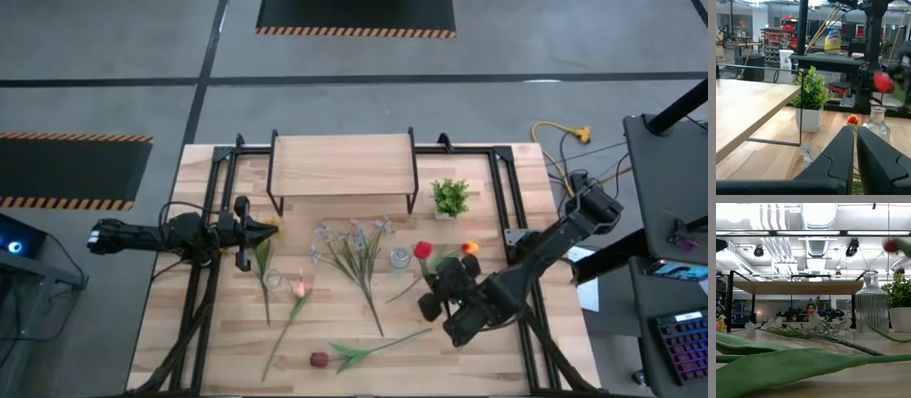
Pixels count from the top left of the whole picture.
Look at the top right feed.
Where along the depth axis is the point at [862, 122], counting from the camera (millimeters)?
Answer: 701 millimeters
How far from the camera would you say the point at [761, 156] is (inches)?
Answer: 19 inches
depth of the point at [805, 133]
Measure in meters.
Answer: 0.62 meters
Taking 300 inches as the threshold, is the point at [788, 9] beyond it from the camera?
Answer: No
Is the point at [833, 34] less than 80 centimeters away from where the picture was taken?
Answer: No
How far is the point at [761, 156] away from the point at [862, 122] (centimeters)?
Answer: 35 centimeters
